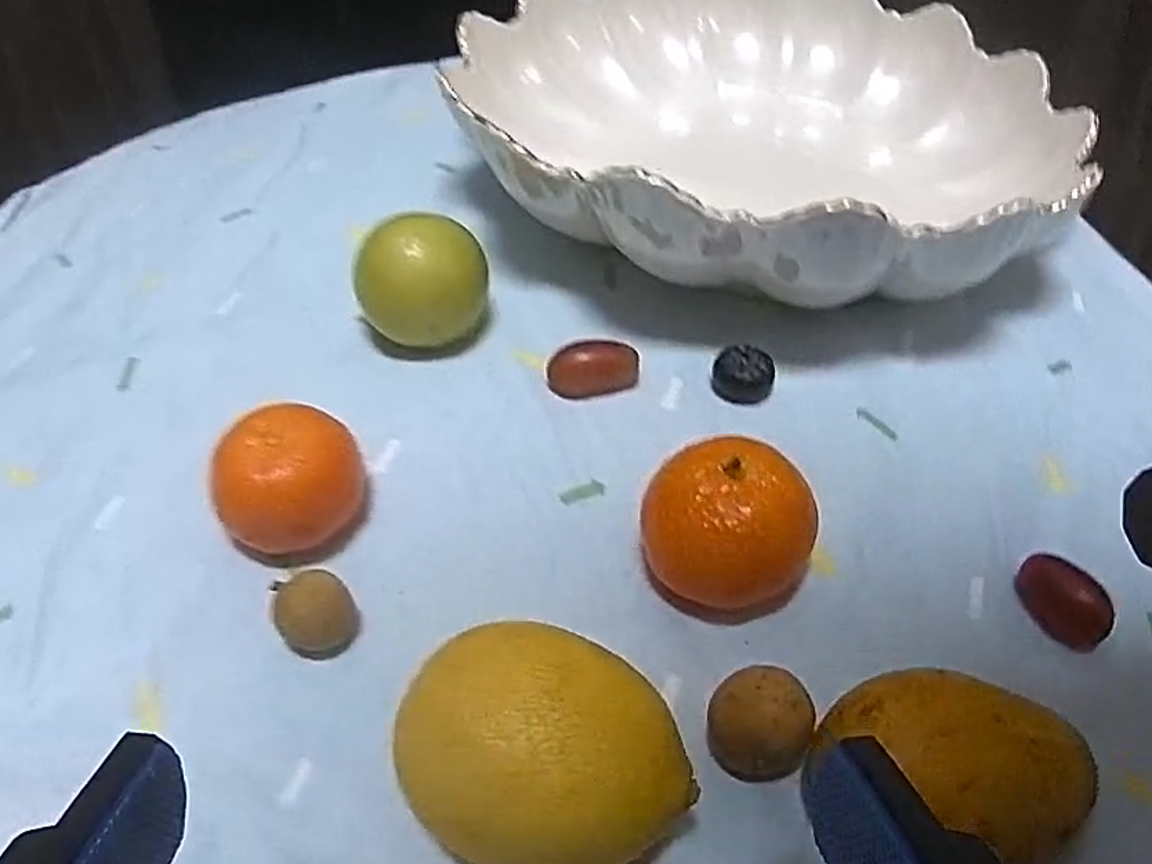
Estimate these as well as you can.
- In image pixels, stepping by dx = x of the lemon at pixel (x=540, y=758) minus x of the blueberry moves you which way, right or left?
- left
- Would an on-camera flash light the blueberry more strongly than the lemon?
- no
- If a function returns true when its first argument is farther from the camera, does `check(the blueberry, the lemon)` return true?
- yes
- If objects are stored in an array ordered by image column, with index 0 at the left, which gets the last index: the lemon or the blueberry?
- the blueberry
